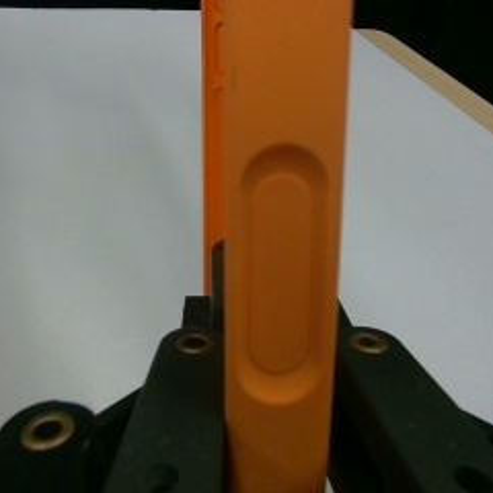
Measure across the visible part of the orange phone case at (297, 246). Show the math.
Physical size ≈ 1.2 cm
Edges: (226, 246), (337, 246)
Size in pixels = 337 - 226 = 111 px
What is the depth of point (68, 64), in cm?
38.5
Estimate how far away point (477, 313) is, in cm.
25.4
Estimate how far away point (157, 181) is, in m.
0.293
